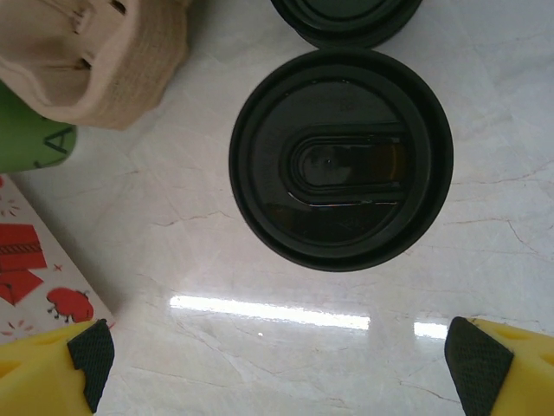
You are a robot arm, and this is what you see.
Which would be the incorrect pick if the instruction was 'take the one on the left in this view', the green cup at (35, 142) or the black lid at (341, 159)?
The black lid.
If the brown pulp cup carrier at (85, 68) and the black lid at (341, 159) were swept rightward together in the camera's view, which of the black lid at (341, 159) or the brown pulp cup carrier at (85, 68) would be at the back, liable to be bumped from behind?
The brown pulp cup carrier.
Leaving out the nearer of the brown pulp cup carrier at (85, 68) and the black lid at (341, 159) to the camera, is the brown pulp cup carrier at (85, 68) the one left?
Yes.
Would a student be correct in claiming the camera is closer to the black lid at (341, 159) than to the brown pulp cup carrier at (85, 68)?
Yes.
